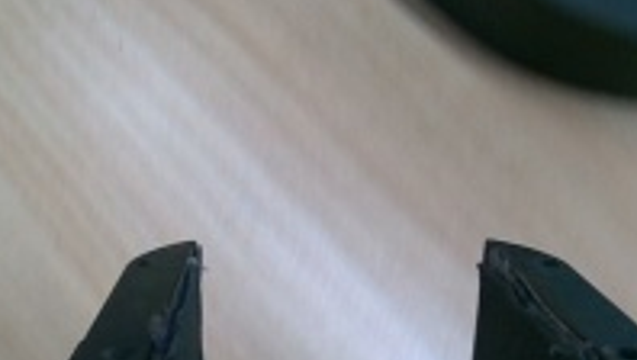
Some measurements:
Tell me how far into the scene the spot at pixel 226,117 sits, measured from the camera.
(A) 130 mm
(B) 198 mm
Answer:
(B) 198 mm
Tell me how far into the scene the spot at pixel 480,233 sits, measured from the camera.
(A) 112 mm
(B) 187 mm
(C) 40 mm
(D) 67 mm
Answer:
(B) 187 mm
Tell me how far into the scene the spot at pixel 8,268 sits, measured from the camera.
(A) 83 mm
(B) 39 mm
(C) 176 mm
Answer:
(C) 176 mm
